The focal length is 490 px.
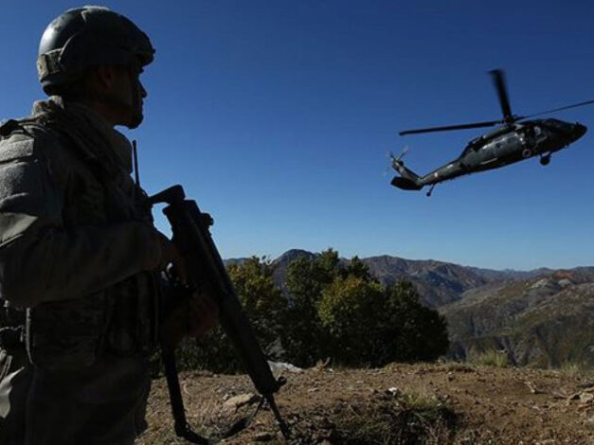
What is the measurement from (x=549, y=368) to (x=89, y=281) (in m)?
11.0

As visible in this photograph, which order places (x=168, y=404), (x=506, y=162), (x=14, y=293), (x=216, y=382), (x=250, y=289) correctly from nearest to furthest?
1. (x=14, y=293)
2. (x=168, y=404)
3. (x=216, y=382)
4. (x=506, y=162)
5. (x=250, y=289)

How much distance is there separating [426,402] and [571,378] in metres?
4.12

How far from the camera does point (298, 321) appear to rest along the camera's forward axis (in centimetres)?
3382

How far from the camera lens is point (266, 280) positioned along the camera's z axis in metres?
31.6

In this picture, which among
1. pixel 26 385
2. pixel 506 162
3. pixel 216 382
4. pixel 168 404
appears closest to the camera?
pixel 26 385

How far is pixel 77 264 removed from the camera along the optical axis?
1.44m

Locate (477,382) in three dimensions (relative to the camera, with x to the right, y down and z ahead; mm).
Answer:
(2914, 2604, 8064)

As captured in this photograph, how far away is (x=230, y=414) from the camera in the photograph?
20.1ft

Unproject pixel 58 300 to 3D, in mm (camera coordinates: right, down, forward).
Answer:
(-758, 249, 1548)

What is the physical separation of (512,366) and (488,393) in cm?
382

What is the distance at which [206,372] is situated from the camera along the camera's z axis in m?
10.7

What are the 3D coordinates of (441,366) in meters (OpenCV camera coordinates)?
(2.82, 2.84, 9.74)

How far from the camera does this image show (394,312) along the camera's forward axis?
33.7 meters

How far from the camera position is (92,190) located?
1.70 m

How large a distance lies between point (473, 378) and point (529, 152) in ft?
36.7

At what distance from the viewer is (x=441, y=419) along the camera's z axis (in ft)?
18.8

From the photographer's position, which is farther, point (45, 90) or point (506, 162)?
point (506, 162)

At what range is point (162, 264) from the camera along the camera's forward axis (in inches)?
71.0

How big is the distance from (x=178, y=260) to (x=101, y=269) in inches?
16.9

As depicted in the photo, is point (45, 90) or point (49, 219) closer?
point (49, 219)

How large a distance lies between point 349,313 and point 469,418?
26412mm

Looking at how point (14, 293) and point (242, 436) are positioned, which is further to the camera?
point (242, 436)
